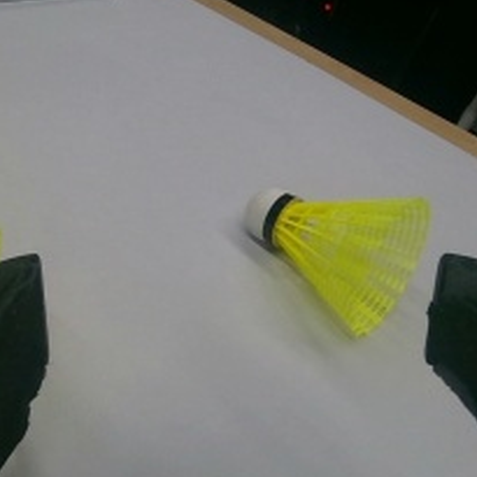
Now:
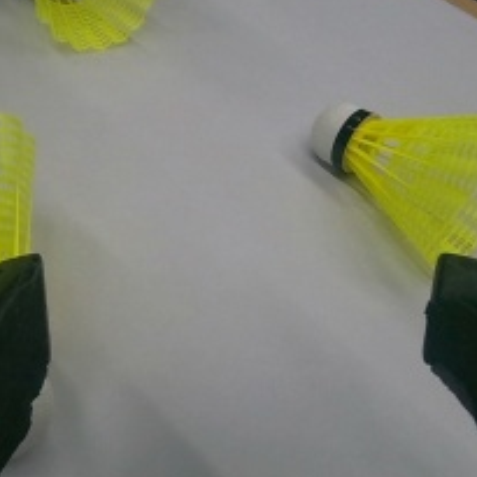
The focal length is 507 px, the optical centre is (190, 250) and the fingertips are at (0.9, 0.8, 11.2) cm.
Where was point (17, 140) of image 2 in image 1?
out of view
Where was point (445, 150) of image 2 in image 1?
[356, 227]
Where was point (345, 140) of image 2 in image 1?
[273, 220]
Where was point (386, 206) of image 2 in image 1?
[311, 276]
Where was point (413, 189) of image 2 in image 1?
[332, 261]
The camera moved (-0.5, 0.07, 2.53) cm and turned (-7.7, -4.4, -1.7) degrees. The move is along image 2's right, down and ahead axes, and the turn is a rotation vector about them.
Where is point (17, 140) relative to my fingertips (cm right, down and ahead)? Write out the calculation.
In image 1: out of view, so can't triangulate
Depth by eye ≈ 13.1 cm
Right of the camera = (x - centre x) · depth / focal length = (17 - 190) · 13.1 / 507 = -4.5 cm
Down from the camera = (y - centre y) · depth / focal length = (140 - 250) · 13.1 / 507 = -2.8 cm
Offset = (right, down, depth) - fingertips = (-4.5, -2.8, 13.1) - (0.9, 0.8, 11.2) = (-5.4, -3.6, 1.9) cm
Between the fingers? no
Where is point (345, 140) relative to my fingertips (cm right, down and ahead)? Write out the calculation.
In image 1: (273, 220)
Lens distortion: small
With the camera's turn undone = (273, 220) rotated by (7.7, 4.4, 1.7) degrees = (317, 153)
Shift in x = 317 - 345 = -28 px
Pixels from centre = 317 - 190 = 127 px
Depth = (focal length · move right - pixels from centre · move ahead) / shift = (507 · (-0.5) - 127 · 2.53) / (-28) = (-253.5 - 321.31) / (-28) = -574.81 / (-28) = 20.5 cm
Right of the camera = (x - centre x) · depth / focal length = (345 - 190) · 20.5 / 507 = 6.3 cm
Down from the camera = (y - centre y) · depth / focal length = (140 - 250) · 20.5 / 507 = -4.4 cm
Offset = (right, down, depth) - fingertips = (6.3, -4.4, 20.5) - (0.9, 0.8, 11.2) = (5.4, -5.2, 9.3) cm
Between the fingers? no
